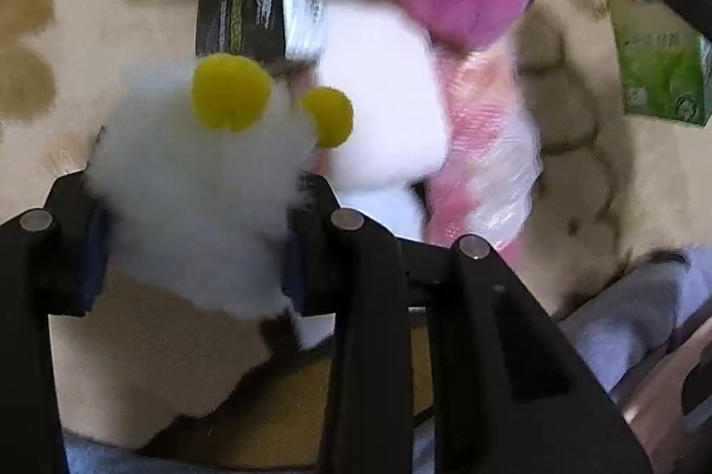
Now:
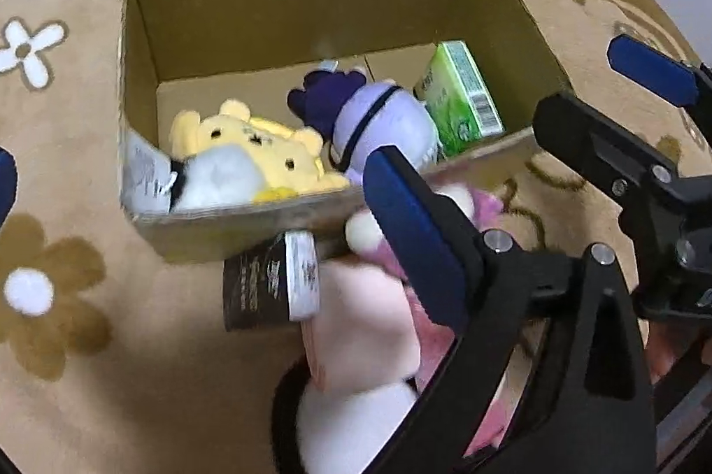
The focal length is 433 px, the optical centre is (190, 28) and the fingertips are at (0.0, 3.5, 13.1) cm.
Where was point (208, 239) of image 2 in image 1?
out of view
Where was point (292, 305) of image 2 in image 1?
[289, 33]
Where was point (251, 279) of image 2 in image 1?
[235, 7]
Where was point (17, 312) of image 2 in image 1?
out of view
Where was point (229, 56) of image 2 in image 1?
out of view
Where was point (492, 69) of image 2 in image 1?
out of view
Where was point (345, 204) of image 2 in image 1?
out of view
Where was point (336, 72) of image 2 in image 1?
out of view
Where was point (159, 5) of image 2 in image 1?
out of view
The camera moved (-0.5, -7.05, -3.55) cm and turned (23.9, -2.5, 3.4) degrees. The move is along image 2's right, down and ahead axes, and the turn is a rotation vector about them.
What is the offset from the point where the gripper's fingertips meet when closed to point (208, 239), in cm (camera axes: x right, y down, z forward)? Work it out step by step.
In image 1: out of view, so can't triangulate
Depth: about 19.1 cm
Right of the camera: about 0.9 cm
Down from the camera: about 10.2 cm
Offset = (right, down, depth) - fingertips = (0.9, 10.2, 19.1) - (0.0, 3.5, 13.1) = (0.9, 6.7, 6.0) cm
Between the fingers? no
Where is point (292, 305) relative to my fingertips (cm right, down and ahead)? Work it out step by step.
In image 1: (289, 33)
Lens distortion: too large to triangulate
Depth: about 16.7 cm
Right of the camera: about 4.7 cm
Down from the camera: about 12.9 cm
Offset = (right, down, depth) - fingertips = (4.7, 12.9, 16.7) - (0.0, 3.5, 13.1) = (4.7, 9.4, 3.6) cm
Between the fingers? no
